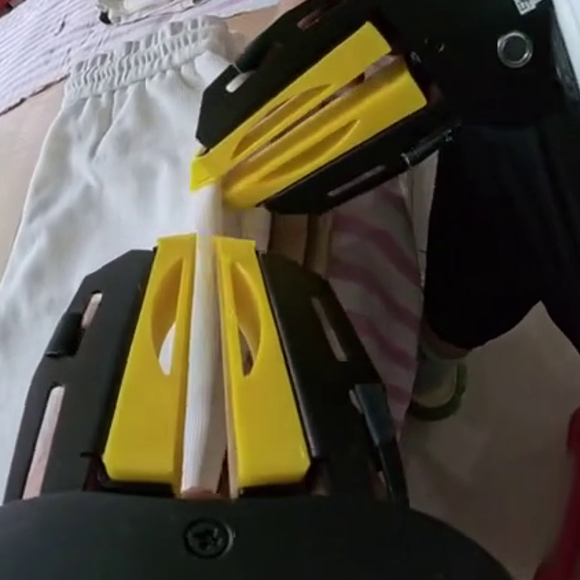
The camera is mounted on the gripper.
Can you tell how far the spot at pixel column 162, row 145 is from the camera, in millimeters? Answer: 341
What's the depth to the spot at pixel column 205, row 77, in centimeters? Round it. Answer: 33
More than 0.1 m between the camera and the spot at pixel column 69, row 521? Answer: no
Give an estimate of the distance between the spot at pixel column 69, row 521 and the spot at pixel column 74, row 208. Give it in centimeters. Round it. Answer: 40
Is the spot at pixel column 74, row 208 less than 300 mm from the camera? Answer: no
